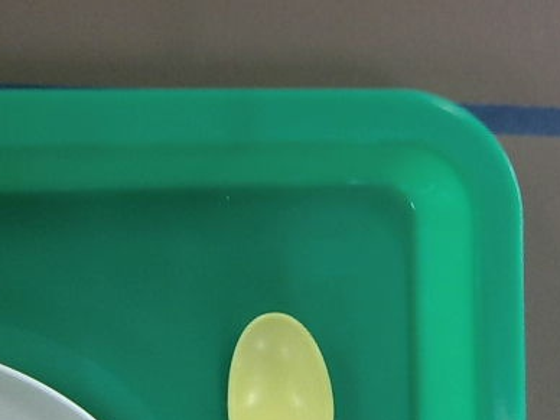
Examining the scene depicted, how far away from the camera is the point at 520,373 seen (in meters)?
0.19

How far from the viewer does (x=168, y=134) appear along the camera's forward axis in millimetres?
190

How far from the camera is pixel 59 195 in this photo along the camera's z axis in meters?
0.20

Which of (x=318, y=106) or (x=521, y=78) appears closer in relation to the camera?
(x=318, y=106)

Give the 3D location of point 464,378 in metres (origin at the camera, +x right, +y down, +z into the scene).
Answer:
(0.056, 0.051, 0.199)

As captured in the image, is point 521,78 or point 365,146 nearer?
point 365,146

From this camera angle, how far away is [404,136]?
0.19m

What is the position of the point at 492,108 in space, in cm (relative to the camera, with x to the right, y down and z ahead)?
(7.0, -3.3, 21.7)

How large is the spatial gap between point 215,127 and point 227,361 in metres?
0.07

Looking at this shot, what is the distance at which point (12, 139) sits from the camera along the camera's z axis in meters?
0.19

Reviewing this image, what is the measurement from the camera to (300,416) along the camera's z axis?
20.0cm

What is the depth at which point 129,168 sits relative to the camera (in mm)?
198

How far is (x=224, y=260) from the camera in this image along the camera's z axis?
202mm

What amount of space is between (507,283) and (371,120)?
2.41 inches

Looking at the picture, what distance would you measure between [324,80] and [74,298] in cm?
10.1

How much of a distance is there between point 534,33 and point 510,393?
0.381ft

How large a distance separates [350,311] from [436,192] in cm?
4.5

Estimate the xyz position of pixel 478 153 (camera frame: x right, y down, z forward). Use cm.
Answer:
(5.7, -1.6, 18.9)

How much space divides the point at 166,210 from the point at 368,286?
6.5 centimetres

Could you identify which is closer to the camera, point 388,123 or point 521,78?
point 388,123

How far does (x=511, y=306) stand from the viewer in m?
0.19
